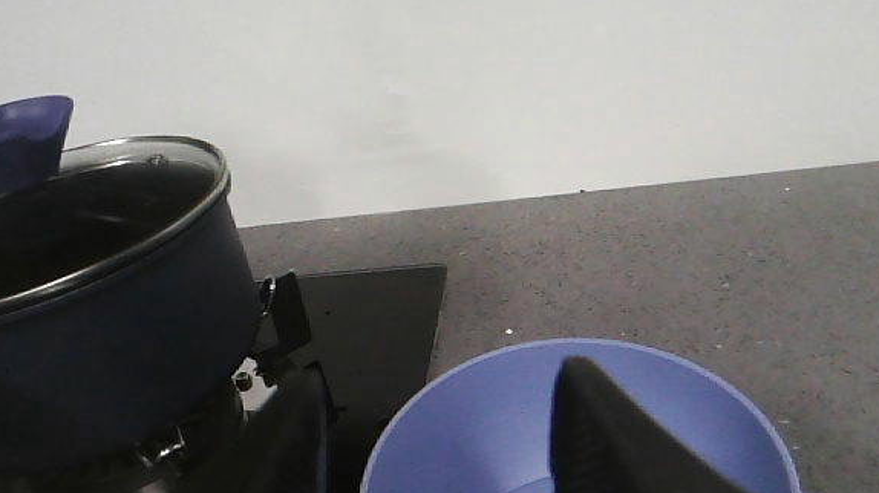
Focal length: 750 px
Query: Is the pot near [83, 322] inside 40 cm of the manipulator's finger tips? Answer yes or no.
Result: yes
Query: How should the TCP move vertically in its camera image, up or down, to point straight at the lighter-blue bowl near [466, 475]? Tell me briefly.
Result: Down, in its own frame.
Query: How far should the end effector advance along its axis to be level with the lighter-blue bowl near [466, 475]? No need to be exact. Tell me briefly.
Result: 17 cm along the approach axis.
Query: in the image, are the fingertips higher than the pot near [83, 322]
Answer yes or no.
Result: No.
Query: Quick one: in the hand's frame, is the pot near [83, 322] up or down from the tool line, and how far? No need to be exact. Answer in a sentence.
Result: Move 7 cm down.
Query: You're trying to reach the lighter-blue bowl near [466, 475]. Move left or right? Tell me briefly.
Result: right
